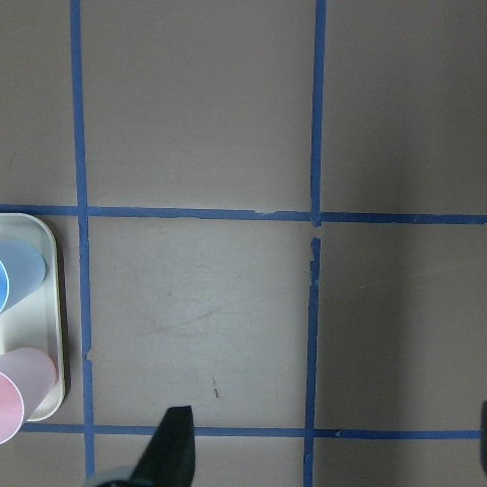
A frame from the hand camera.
To bring the tool in line with the cup located at (12,383), nudge it left.
The forward offset of the cup located at (12,383) from the gripper's fingertips along the tool axis is 24.6 centimetres.
